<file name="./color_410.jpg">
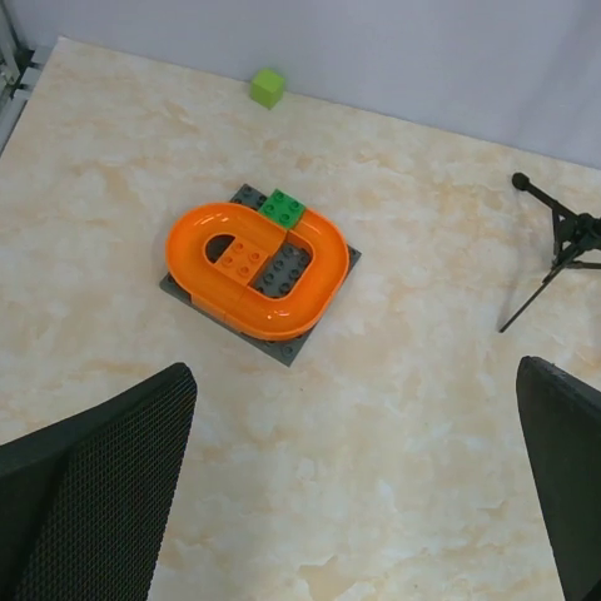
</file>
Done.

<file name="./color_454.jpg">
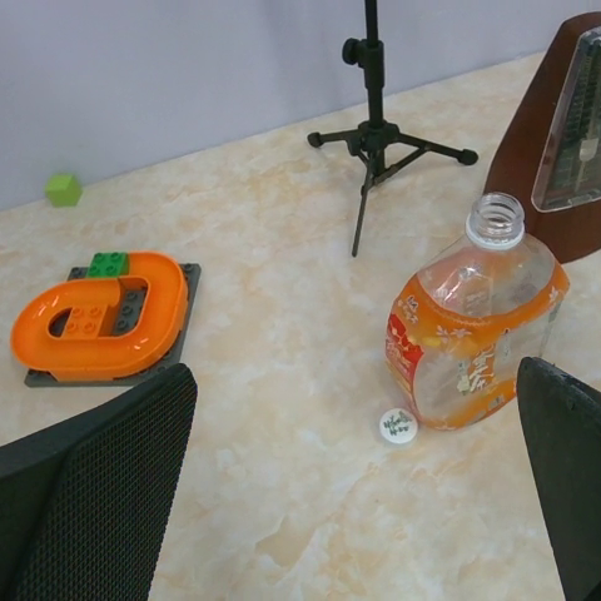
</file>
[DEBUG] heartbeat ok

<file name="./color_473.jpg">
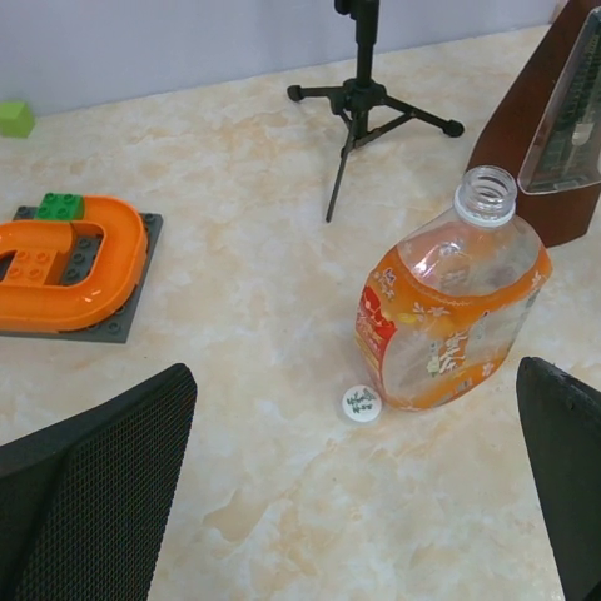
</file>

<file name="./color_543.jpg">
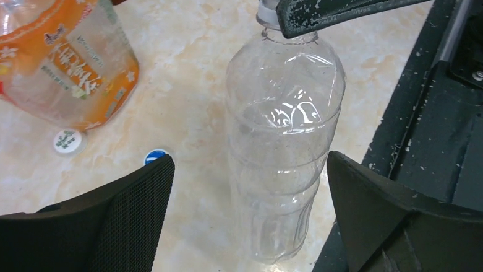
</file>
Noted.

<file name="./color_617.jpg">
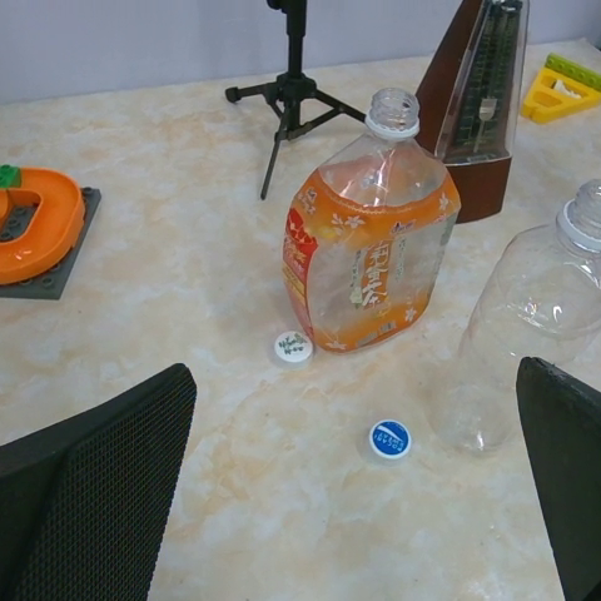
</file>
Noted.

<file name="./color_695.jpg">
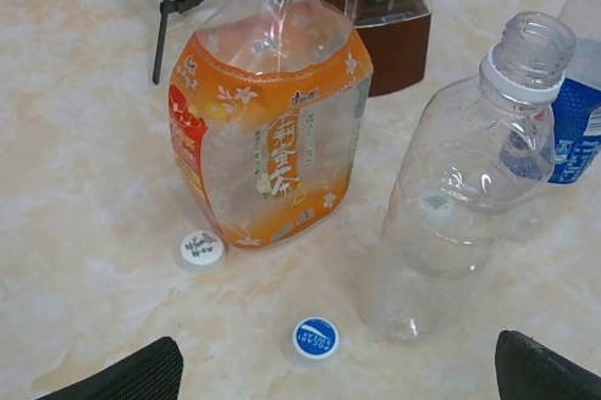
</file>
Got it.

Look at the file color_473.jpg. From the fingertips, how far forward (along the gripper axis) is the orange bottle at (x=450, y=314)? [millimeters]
102 millimeters
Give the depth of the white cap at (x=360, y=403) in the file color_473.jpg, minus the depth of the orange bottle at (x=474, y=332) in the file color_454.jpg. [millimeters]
88 millimeters
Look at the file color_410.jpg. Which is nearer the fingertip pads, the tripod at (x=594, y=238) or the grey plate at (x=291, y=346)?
the grey plate
